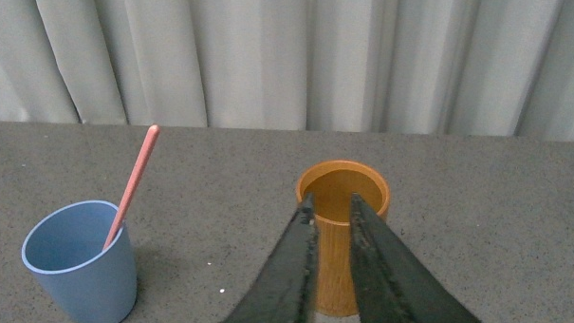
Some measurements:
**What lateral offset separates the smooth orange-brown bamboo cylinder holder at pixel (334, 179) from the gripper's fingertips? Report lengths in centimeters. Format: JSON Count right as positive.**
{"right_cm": 3.2}

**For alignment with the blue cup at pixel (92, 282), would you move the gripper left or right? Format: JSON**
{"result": "left"}

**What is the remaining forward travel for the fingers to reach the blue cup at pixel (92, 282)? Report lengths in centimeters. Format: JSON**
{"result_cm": 12.1}

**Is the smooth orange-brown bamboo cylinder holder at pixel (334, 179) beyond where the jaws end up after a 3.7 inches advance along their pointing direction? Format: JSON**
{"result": true}

